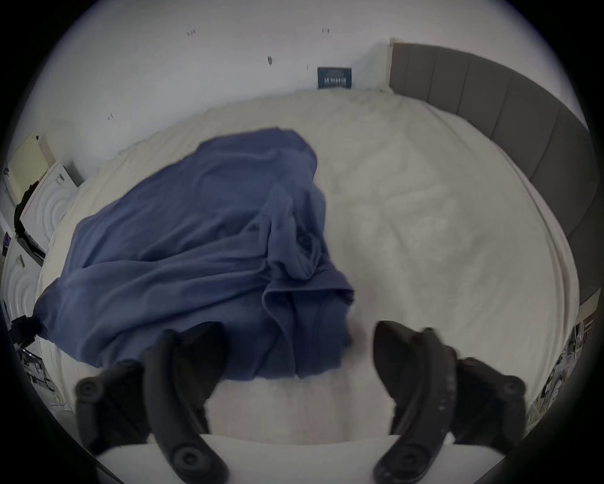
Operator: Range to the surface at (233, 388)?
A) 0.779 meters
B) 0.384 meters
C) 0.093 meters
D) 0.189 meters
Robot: C
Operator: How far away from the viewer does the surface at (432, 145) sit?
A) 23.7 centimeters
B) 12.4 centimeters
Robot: A
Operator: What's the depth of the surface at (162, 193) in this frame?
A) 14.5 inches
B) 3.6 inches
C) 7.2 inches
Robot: C
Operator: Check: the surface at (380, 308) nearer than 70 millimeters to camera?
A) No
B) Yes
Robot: A
